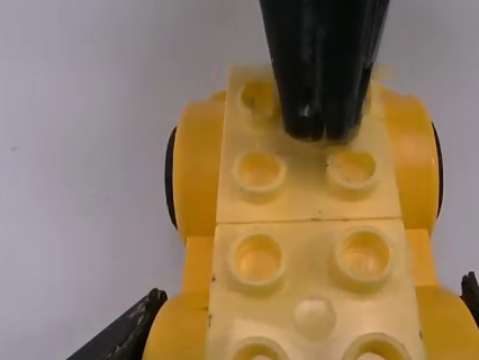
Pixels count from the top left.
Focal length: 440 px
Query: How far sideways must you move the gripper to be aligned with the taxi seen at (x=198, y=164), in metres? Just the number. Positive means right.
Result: -0.021
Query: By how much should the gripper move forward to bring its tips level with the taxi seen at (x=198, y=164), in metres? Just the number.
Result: 0.011
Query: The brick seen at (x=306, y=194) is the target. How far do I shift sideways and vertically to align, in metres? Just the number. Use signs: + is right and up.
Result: (0.001, 0.033)
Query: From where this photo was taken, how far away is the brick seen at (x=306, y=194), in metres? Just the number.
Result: 0.077
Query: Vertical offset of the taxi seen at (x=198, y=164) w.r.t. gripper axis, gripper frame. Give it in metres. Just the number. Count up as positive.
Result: 0.031
